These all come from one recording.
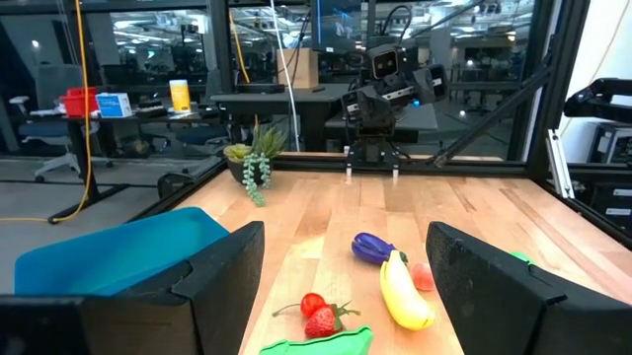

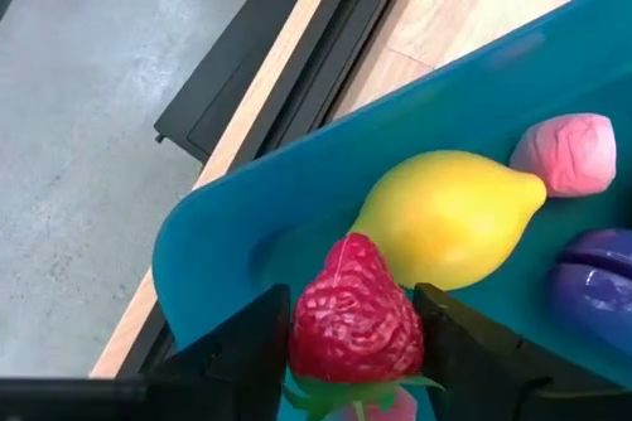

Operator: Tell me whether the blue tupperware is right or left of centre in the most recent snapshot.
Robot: right
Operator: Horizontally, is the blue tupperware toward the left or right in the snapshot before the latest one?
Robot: left
